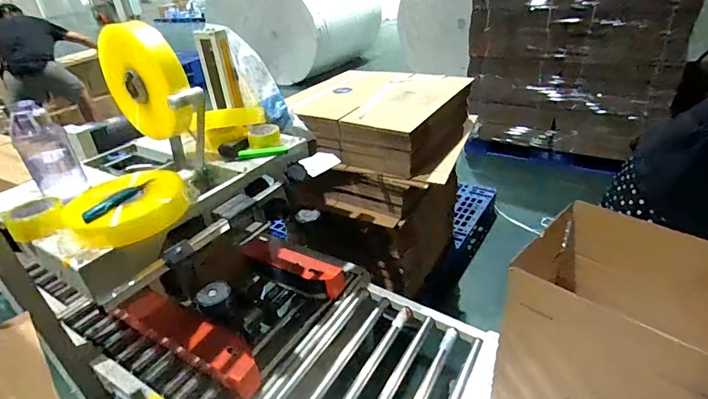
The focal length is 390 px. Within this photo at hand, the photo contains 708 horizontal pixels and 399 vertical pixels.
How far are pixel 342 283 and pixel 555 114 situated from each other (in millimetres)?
2069

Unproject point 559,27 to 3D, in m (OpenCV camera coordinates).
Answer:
(1.206, -1.012, 2.316)

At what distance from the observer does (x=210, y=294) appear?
864 millimetres

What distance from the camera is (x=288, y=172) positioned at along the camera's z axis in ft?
3.400

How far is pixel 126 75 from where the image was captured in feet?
2.913

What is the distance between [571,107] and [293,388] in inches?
92.09

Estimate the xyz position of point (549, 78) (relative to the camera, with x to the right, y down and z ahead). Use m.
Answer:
(1.199, -0.745, 2.427)

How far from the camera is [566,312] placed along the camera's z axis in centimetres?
63.6

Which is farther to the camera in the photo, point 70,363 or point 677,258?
point 70,363

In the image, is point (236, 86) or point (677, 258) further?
point (236, 86)

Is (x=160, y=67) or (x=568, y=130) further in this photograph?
(x=568, y=130)

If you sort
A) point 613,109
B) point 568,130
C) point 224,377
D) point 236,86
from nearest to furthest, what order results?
point 224,377, point 236,86, point 613,109, point 568,130

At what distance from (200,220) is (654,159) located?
3.560 feet

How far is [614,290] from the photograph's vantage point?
85.4 centimetres

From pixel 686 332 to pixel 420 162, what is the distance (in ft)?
2.410

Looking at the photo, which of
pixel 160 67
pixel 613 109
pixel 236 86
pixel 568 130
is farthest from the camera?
pixel 568 130

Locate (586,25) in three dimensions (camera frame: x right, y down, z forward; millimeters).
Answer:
(1288, -965, 2189)

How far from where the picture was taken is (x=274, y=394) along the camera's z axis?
0.994 metres

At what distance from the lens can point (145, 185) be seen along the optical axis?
881 mm

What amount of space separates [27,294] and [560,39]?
271.7 cm

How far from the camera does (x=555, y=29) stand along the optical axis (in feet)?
7.703

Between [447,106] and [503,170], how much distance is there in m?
1.646

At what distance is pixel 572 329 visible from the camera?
64.0 cm
